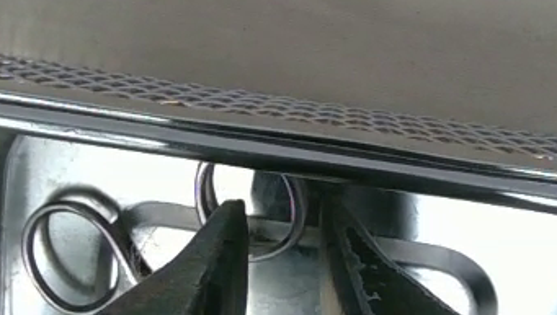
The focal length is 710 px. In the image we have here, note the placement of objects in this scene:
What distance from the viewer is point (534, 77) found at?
0.512 feet

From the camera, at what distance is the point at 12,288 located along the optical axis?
181 millimetres

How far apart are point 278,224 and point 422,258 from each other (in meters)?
0.035

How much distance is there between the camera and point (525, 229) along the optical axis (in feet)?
0.527

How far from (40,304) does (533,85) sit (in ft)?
0.430

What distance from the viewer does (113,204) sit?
0.566ft

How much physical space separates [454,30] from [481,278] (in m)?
0.058

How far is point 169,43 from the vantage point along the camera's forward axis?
165mm

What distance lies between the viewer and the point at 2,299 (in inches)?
7.17

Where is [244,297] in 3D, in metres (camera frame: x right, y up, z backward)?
(-0.007, -0.029, -0.149)

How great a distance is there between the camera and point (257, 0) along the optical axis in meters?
0.160

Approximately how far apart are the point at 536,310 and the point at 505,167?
8.5 centimetres

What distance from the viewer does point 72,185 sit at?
0.172 m

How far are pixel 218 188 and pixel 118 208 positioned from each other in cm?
2.5

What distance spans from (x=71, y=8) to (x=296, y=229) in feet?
0.243

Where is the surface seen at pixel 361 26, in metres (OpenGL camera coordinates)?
(0.019, 0.030, -0.158)

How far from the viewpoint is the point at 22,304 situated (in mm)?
182

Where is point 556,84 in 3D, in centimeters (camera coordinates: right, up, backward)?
(6.2, 1.7, -15.6)
